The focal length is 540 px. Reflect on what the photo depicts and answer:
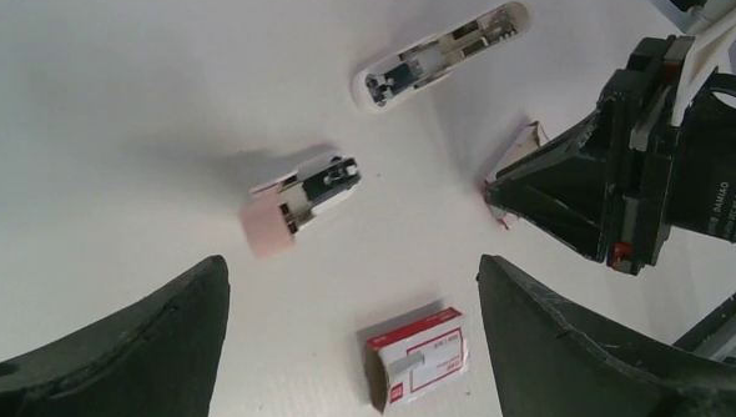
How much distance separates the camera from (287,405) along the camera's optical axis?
27.2 centimetres

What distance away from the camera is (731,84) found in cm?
24.4

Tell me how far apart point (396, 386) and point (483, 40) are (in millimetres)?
206

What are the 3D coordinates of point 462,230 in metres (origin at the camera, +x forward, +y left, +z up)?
(0.353, -0.061, -0.014)

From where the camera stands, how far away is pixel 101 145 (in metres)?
0.231

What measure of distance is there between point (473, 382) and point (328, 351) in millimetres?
113

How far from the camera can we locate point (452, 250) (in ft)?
1.137

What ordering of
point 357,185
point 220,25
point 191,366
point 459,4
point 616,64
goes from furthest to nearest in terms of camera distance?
point 616,64 → point 459,4 → point 357,185 → point 220,25 → point 191,366

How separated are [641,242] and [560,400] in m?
0.183

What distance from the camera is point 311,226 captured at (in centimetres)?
28.8

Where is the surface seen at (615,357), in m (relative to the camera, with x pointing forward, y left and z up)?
(0.079, -0.036, -0.022)

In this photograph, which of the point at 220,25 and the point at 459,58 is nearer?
the point at 220,25

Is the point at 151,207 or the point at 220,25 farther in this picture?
the point at 220,25

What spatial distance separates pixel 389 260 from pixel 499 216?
0.097 meters

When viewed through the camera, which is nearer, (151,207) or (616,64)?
(151,207)

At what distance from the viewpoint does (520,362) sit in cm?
11.1

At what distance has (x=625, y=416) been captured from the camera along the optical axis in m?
0.069

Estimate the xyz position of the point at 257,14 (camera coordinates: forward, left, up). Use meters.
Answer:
(0.279, 0.058, 0.101)

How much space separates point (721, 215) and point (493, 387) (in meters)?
0.188

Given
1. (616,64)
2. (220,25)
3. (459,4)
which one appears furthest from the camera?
(616,64)

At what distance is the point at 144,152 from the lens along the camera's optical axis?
24.1cm

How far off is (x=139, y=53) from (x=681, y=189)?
248 mm

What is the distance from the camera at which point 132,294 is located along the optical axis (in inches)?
9.19
